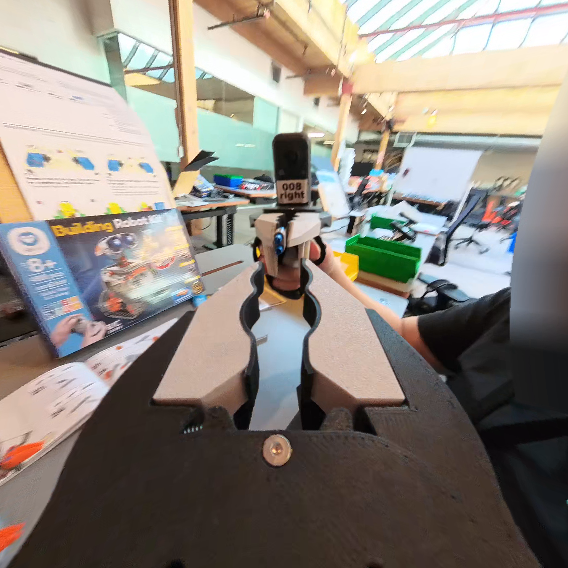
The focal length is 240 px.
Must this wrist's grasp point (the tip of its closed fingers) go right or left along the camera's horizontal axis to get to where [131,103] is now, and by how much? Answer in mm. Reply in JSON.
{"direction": "left", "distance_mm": 2252}

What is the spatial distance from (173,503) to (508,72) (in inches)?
269.94

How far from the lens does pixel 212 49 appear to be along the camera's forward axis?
4.18m

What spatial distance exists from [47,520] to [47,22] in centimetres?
528.7

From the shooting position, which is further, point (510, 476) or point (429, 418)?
point (510, 476)

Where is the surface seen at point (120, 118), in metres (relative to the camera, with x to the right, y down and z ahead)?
(-0.388, -0.394, 0.566)

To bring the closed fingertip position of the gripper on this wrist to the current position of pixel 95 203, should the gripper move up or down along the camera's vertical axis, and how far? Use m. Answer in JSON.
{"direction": "up", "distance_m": 0.161}

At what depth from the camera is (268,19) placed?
4.40 m

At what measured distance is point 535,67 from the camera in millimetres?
3998

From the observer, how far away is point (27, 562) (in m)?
0.04

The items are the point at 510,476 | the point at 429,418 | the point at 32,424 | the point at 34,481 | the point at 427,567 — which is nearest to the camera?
the point at 427,567

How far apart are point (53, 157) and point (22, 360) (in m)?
0.38

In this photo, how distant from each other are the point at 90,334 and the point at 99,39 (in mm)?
5195

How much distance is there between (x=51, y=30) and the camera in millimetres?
3022

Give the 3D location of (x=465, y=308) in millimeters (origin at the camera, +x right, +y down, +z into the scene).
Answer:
(290, 38, 380)

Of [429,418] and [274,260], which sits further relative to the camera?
[274,260]

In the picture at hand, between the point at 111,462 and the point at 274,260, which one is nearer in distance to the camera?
the point at 111,462

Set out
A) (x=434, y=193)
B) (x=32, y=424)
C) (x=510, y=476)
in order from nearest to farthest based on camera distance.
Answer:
(x=510, y=476)
(x=32, y=424)
(x=434, y=193)

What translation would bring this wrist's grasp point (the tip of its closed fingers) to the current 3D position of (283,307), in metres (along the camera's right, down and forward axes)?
(-0.001, 0.079, 0.508)

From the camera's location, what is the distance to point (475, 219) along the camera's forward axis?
409.0cm

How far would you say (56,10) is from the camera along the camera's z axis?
9.853 feet

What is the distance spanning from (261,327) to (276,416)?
226 mm

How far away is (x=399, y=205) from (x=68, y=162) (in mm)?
1919

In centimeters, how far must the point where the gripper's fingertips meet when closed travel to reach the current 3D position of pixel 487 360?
31.5

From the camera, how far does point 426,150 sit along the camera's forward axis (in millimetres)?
3308

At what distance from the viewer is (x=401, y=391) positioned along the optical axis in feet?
0.21

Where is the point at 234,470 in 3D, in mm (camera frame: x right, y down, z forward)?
(-10, 37, 47)
